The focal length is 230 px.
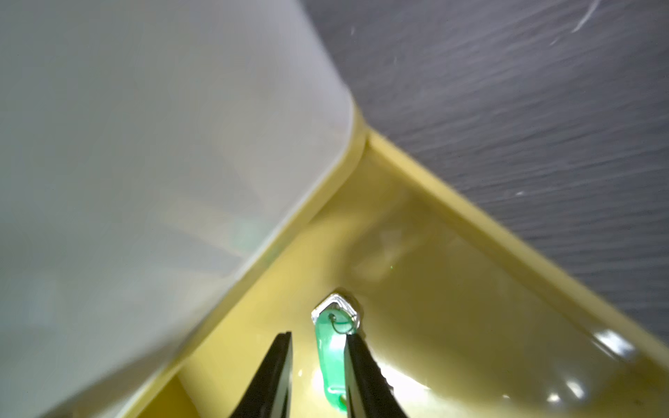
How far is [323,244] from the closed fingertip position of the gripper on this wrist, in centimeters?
5.0

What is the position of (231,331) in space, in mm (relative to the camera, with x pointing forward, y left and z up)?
(156, 61, -75)

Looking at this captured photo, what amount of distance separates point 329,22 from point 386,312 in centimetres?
15.8

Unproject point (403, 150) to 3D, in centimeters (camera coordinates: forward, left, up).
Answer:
(11.9, -4.1, 2.9)

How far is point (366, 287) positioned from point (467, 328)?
47 millimetres

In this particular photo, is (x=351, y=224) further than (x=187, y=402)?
No

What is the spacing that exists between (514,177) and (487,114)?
1.13 inches

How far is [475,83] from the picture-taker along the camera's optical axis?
108mm

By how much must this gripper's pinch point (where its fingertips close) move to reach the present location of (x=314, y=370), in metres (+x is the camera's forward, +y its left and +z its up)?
(0.036, 0.005, -0.033)

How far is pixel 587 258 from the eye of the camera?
0.294ft

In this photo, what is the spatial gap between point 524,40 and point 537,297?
101 millimetres

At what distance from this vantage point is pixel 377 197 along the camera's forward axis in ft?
0.404

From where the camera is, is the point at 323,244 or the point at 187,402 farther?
the point at 187,402

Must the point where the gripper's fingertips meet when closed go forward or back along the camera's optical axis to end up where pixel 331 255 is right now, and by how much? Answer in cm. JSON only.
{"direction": "forward", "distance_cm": 3.6}

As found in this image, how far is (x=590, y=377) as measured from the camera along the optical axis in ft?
0.286

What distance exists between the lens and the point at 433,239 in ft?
0.365

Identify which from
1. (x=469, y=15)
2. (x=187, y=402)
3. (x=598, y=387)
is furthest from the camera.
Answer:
(x=187, y=402)

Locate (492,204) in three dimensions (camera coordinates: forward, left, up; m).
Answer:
(0.103, -0.075, 0.002)

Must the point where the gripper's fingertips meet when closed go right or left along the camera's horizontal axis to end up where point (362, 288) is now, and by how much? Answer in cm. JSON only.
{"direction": "right", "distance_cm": 2.0}

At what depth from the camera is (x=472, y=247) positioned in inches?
4.12

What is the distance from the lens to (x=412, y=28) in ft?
0.396

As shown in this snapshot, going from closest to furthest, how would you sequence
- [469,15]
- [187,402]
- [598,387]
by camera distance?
1. [598,387]
2. [469,15]
3. [187,402]

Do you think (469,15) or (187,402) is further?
(187,402)

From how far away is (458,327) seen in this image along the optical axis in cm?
10.5

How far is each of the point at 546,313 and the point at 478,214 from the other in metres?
0.043

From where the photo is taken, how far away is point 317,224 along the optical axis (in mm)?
136

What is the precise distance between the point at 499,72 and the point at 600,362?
11.4cm
